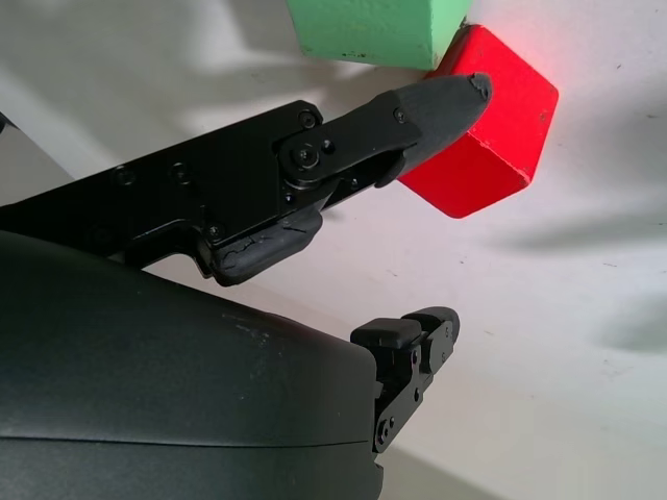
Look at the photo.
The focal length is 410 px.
Compare the red block with the spot at pixel [566, 361]: which one is closer to the camera? the red block
Give the depth of the spot at pixel [367, 281] relative to the camera. 0.454 metres
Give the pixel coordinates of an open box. not in this picture
